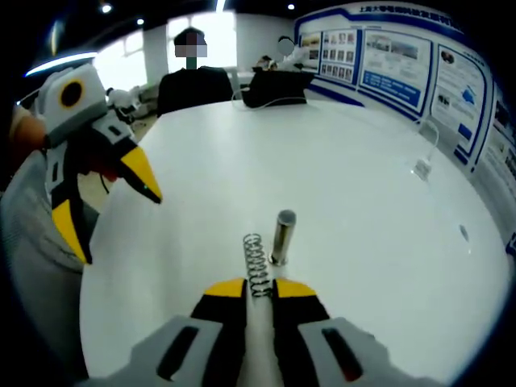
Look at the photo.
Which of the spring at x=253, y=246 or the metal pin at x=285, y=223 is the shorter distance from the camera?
The metal pin
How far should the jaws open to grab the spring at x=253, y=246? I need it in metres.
0.016m
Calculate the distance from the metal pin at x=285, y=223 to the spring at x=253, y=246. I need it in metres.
0.063m
